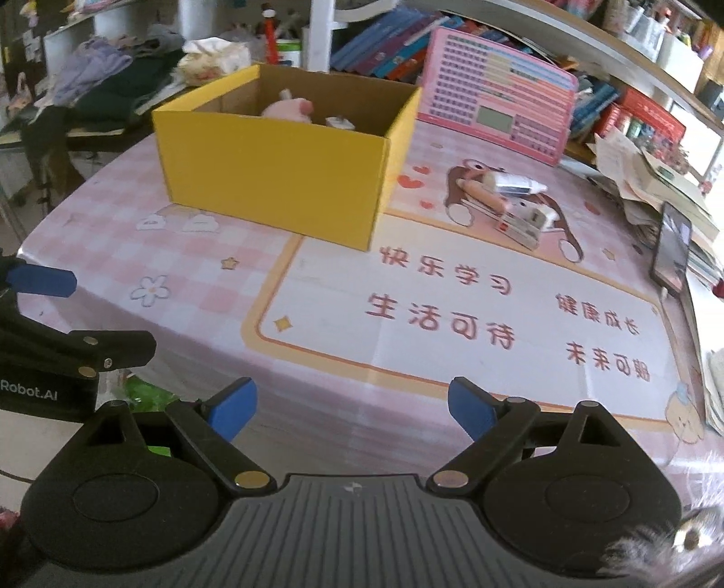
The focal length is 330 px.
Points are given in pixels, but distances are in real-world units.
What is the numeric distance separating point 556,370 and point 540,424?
23.1cm

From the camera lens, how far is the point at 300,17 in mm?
601

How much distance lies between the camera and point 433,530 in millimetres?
41

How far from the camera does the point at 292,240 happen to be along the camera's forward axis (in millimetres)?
323

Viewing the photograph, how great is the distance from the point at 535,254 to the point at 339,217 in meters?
0.238

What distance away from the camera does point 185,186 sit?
12.59 inches

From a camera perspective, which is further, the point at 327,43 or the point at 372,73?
the point at 372,73

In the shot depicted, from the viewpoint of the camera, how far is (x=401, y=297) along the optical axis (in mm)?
292

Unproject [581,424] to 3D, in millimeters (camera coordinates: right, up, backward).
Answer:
(60, -32, -68)

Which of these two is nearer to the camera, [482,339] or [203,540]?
[203,540]

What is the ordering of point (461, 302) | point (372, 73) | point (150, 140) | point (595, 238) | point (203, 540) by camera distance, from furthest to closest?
point (372, 73), point (150, 140), point (595, 238), point (461, 302), point (203, 540)

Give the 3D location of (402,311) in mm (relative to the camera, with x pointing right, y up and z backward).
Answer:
(44, -8, -283)

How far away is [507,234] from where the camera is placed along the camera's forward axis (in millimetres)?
372

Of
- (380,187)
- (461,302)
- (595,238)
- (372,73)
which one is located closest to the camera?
(380,187)

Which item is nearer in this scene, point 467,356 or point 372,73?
point 467,356

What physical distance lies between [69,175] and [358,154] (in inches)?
28.87

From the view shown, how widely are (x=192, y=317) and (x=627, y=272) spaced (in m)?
0.552

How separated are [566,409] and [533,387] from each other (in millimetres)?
39

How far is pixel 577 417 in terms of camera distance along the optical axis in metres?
0.073

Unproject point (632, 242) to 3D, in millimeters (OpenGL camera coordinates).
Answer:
(498, 104, -434)

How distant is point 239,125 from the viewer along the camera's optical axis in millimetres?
250

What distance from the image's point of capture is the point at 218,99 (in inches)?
13.47

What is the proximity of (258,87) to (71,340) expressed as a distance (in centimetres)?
45.3
